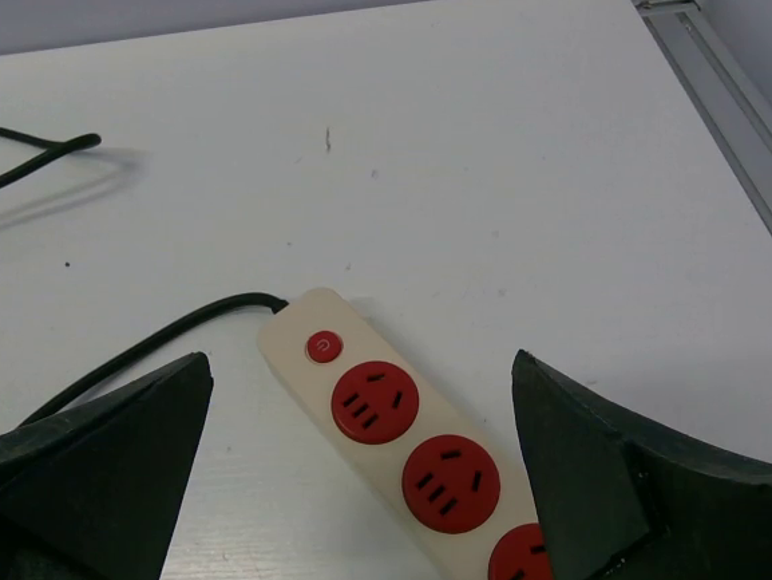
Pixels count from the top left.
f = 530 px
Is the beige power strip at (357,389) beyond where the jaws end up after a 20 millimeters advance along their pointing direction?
Yes
